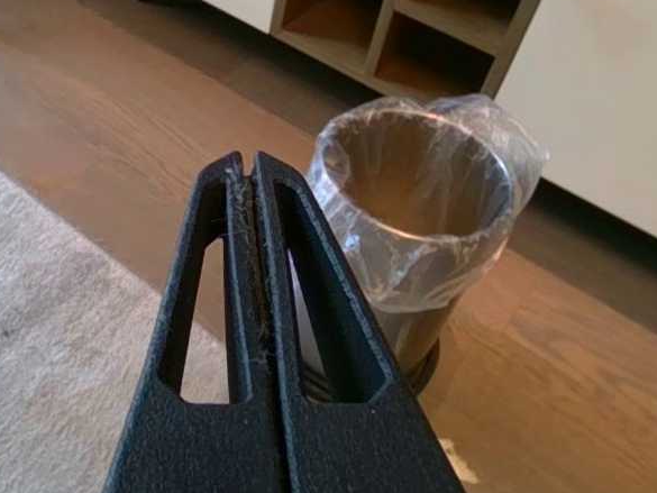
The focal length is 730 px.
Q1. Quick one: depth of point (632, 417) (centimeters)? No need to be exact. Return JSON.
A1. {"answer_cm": 103}

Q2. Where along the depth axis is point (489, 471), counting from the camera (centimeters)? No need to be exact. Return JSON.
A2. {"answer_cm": 93}

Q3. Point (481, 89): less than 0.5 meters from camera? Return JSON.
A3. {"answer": false}

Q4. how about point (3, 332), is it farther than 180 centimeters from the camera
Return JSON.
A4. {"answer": false}

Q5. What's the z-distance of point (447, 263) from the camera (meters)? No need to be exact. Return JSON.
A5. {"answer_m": 0.72}

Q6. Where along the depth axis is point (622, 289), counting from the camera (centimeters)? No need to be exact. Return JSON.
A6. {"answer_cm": 117}

